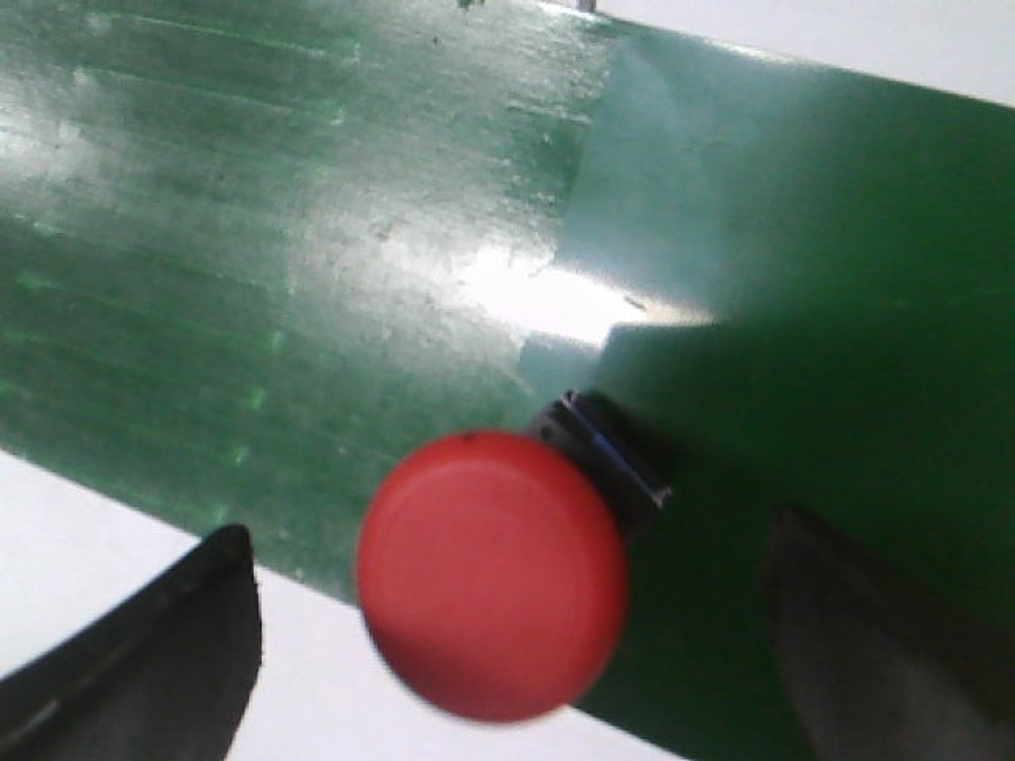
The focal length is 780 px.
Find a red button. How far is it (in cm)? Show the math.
Position in the image: (492, 563)
Endpoints: (437, 441), (545, 710)
Size in the image = √((545 − 437)² + (710 − 441)²) = 290 px
Real size ≈ 3.7 cm
Distance = focal length × real size / size in the image = 780 × 3.7 / 290 = 10.0 cm
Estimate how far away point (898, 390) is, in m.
0.161
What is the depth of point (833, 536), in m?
0.102
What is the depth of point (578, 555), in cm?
10.0
